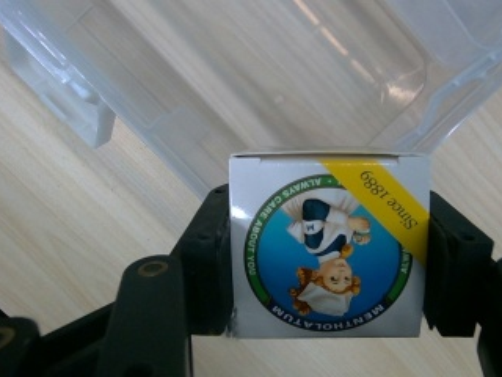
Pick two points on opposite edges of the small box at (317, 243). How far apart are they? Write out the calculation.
Real size ~ 4.3 cm
Edges: (232, 243), (425, 243)
Size in the image = 425 - 232 = 193 px
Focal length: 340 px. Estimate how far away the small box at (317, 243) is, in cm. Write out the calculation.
Depth = focal length * real size / size in the image = 340 * 4.3 / 193 = 7.6 cm
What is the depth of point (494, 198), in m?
0.278
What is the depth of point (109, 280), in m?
0.259
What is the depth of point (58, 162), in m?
0.250
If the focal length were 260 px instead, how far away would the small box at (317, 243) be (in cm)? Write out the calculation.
Depth = focal length * real size / size in the image = 260 * 4.3 / 193 = 5.8 cm
